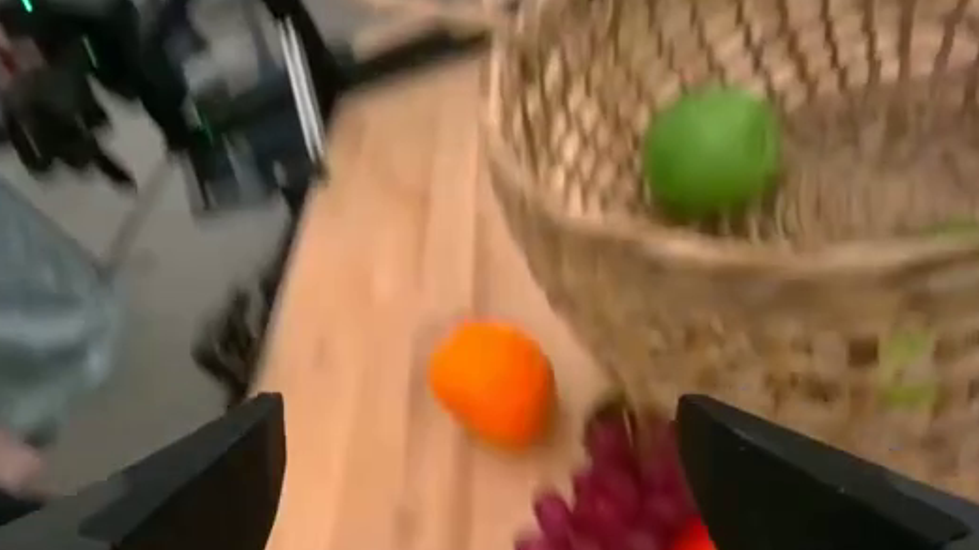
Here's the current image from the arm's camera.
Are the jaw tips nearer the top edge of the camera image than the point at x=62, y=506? Yes.
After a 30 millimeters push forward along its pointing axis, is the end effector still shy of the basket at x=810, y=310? Yes.
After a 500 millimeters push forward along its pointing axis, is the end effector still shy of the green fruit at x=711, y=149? No.
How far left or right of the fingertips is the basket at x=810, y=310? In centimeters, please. Estimate: 9 centimeters to the right.
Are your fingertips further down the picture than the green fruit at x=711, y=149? Yes.
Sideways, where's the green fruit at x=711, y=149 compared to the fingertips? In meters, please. Around 0.15 meters to the right.
